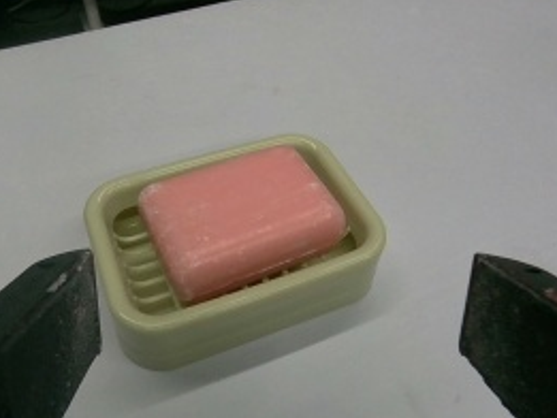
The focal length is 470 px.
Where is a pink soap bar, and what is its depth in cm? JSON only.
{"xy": [242, 216], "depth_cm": 18.8}
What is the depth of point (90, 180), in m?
0.260
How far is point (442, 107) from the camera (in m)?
0.303
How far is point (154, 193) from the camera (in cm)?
19.3
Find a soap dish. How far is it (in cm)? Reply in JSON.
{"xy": [173, 333], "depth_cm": 17.7}
